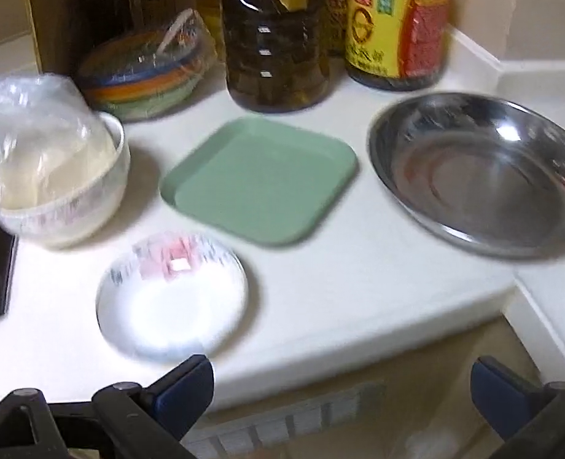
Figure out whether pixel (x=26, y=74) or pixel (x=551, y=432) is nearer the camera. pixel (x=551, y=432)
Say the depth of pixel (x=502, y=34). Roughly is fine. Write numbers in words. forty-three centimetres
quick q: pixel (x=96, y=124) under 21 centimetres from the cam? Return a boolean. false
How much greater is the camera distance to pixel (x=444, y=392) than to pixel (x=84, y=139)? Roughly is fine. Write numbers in words. nineteen centimetres
Quick one: depth of pixel (x=558, y=453)? Roughly is fine. Write numbers in words. six centimetres
